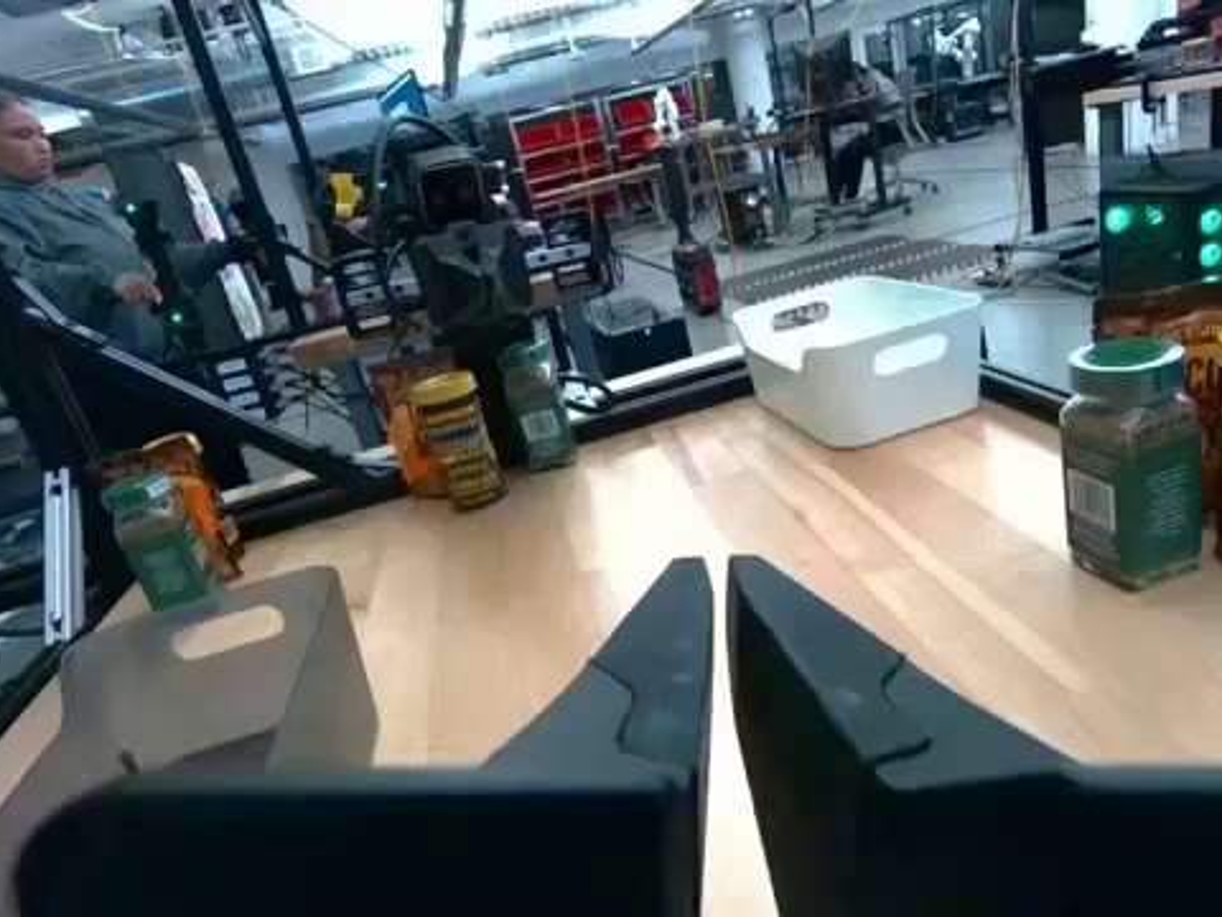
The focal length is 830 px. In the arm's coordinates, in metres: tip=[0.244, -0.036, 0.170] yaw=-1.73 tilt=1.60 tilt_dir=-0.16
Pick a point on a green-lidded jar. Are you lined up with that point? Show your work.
Green-lidded jar: pixel (1131, 431)
Going straight down, the gripper lands: below the picture
Offset right in the picture ≈ 0.188 m
Offset up in the picture ≈ 0.239 m
Picture right, in the arm's axes = (cos(yaw), sin(yaw)) = (cos(-1.73), sin(-1.73)) = (-0.159, -0.987)
Picture up, in the arm's axes = (-sin(yaw), cos(yaw)) = (0.987, -0.159)
Move = offset right × picture right + offset up × picture up = 0.188 × (-0.159, -0.987) + 0.239 × (0.987, -0.159) = (0.206, -0.224) m
New position = tip + move = (0.244, -0.036) + (0.206, -0.224) = (0.450, -0.260) m
Distance to move = √(0.206² + (-0.224)²) = 0.304 m
Lined up (within 0.02 m)? 0.304 ≥ 0.02, so no
